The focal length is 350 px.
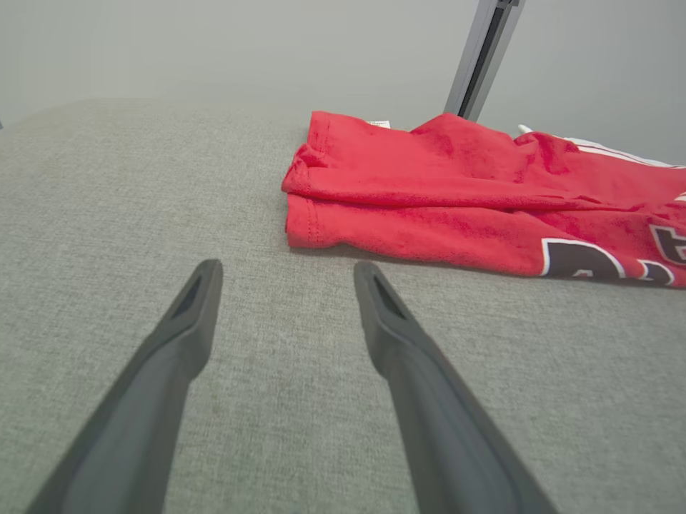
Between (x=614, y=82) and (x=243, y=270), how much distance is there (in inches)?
31.30

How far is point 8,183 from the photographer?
223 millimetres

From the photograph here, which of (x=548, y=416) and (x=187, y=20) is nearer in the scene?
(x=548, y=416)

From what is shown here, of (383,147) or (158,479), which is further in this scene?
(383,147)

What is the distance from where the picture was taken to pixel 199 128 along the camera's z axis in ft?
1.062

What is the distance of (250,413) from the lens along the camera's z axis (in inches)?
5.37

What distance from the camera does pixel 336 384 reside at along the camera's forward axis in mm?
151

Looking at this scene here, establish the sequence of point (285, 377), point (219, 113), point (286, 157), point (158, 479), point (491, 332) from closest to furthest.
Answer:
1. point (158, 479)
2. point (285, 377)
3. point (491, 332)
4. point (286, 157)
5. point (219, 113)

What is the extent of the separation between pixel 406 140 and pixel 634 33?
59.6 cm

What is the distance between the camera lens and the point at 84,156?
26.1 cm

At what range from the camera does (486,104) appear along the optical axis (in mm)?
704

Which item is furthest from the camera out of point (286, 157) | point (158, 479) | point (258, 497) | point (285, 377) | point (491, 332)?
point (286, 157)

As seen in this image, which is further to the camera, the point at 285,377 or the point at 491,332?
the point at 491,332

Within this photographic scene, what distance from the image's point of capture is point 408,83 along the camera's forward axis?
65.9 cm

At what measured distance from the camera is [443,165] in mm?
292

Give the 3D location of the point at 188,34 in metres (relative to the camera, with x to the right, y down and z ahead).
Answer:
(-0.277, -0.404, 0.585)

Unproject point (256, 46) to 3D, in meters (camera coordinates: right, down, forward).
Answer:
(-0.154, -0.382, 0.604)

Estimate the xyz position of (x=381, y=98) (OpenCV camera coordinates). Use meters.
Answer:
(0.073, -0.306, 0.674)

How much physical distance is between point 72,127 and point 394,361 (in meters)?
0.390

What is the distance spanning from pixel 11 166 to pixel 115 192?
11.0 centimetres

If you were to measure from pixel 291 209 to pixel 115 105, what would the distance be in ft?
1.031

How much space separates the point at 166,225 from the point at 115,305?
0.063m

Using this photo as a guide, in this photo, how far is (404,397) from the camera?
0.072 metres
